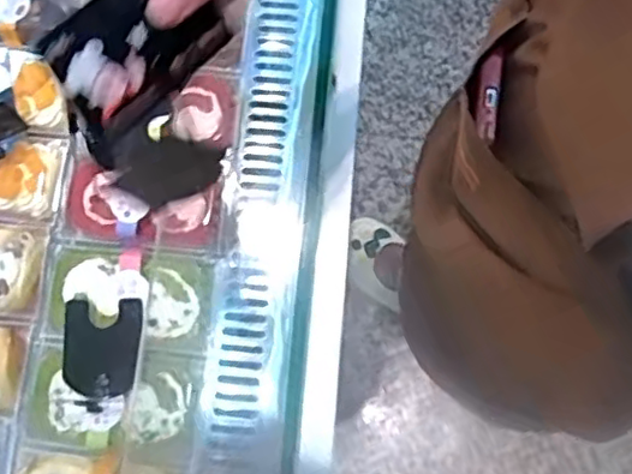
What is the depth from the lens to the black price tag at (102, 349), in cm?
64.5
